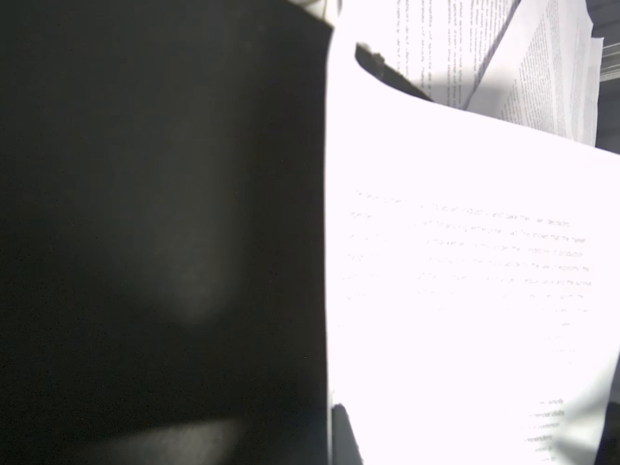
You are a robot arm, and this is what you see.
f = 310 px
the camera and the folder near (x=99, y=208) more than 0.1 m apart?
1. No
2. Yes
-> 1. No
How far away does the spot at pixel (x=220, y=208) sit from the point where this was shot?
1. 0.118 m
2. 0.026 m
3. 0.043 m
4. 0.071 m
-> 4. 0.071 m
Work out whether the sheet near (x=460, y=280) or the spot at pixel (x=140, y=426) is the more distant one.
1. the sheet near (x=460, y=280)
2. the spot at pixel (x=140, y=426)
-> 1. the sheet near (x=460, y=280)
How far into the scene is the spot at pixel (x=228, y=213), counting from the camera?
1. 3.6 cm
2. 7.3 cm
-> 2. 7.3 cm
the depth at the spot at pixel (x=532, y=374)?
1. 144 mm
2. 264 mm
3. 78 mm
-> 1. 144 mm
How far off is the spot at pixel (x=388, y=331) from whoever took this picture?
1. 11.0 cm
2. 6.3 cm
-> 1. 11.0 cm
